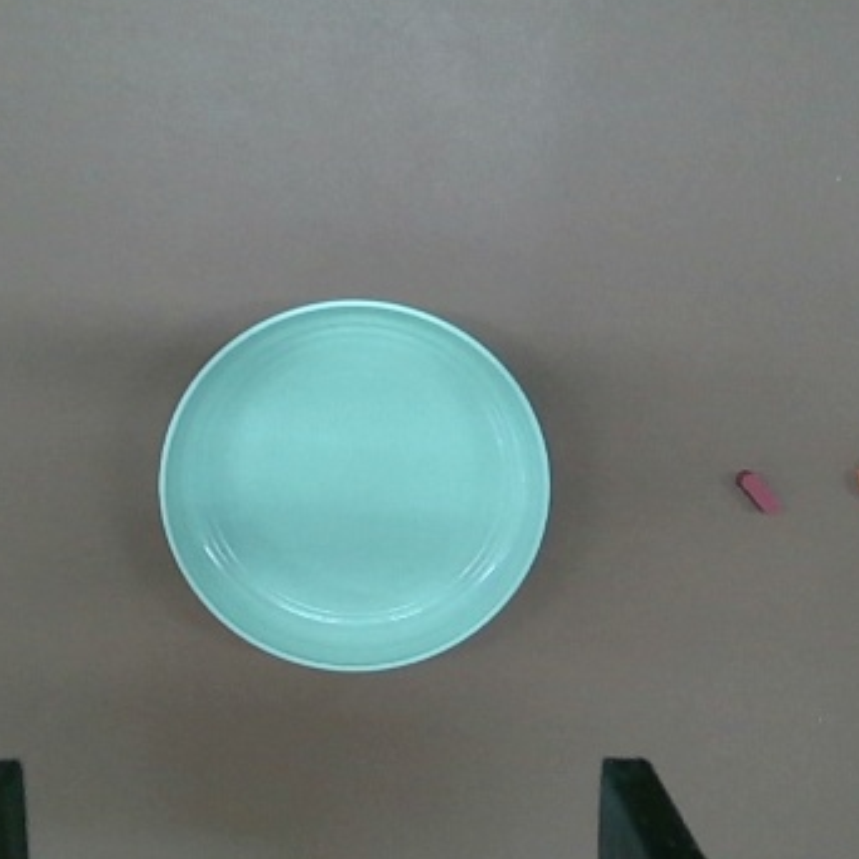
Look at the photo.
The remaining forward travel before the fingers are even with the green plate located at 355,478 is 35.3 cm.
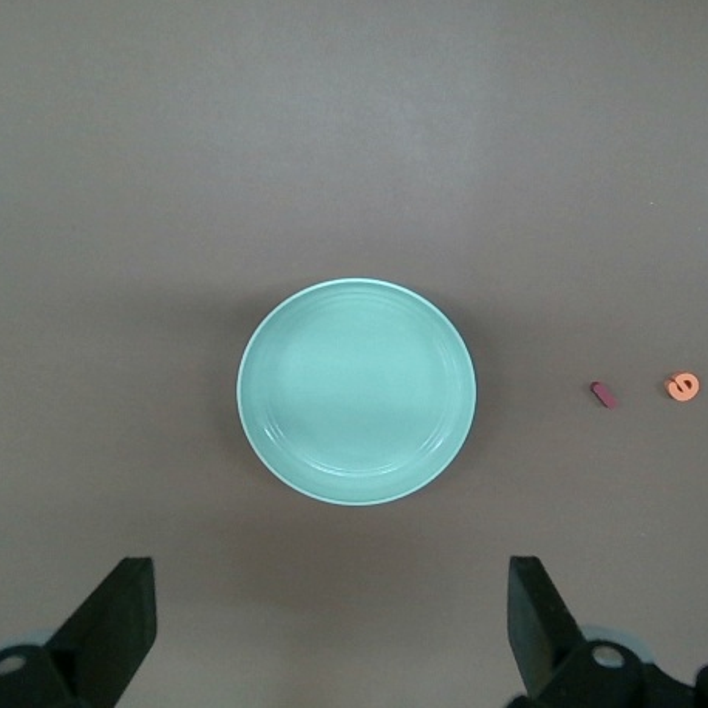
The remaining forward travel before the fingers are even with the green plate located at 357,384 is 35.6 cm.
